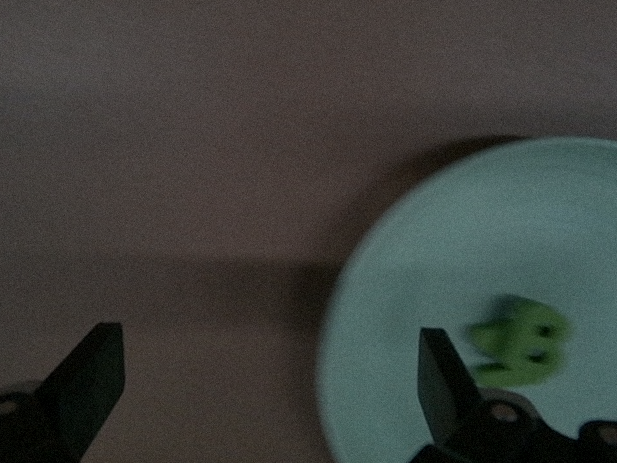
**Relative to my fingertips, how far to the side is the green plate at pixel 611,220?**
right: 0.147 meters

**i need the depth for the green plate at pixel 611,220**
0.222 meters

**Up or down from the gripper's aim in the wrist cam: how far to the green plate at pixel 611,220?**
up: 0.030 meters

